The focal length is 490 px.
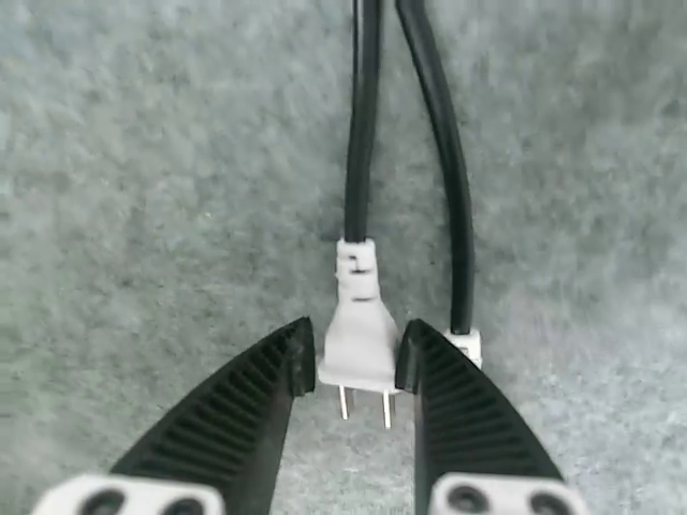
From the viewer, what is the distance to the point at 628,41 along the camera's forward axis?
0.361ft

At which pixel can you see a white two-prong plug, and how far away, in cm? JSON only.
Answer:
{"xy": [360, 341], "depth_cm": 12.3}

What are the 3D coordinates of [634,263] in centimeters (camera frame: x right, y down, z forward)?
(8.1, 0.3, 13.4)

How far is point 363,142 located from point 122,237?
6.6 centimetres

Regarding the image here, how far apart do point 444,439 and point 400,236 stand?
0.06 m

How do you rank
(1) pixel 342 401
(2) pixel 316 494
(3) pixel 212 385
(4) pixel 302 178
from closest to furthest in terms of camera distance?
(3) pixel 212 385 < (4) pixel 302 178 < (1) pixel 342 401 < (2) pixel 316 494

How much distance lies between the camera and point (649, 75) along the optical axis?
0.11m

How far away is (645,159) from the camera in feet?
0.40

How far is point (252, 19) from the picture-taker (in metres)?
0.11

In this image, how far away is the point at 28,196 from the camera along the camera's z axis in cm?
12.1

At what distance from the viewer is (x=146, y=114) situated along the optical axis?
11.3 centimetres

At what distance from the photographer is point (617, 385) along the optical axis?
0.501 feet

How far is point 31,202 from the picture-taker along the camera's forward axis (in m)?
0.12

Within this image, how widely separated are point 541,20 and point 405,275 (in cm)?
6.8

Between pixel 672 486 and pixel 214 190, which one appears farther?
pixel 672 486

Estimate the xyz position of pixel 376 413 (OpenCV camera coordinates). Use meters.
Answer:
(0.012, 0.051, 0.156)

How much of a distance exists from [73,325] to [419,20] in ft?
0.39

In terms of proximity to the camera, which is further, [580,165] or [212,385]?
[580,165]
